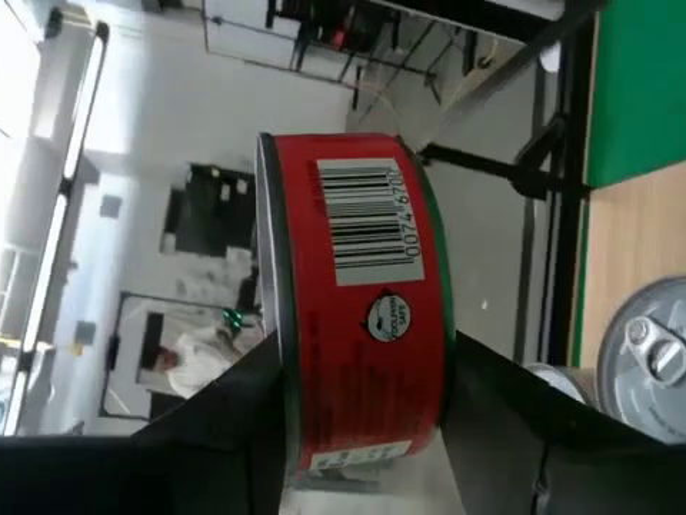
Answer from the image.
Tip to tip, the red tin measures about 0.069 m.
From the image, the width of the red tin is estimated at 0.032 m.
